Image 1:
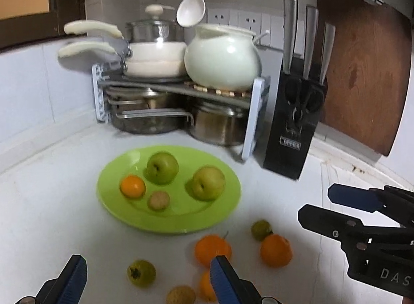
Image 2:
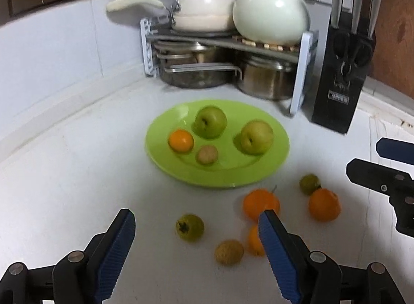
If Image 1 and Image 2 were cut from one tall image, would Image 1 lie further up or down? up
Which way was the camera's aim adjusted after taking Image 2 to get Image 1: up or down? up
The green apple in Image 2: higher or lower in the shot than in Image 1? higher
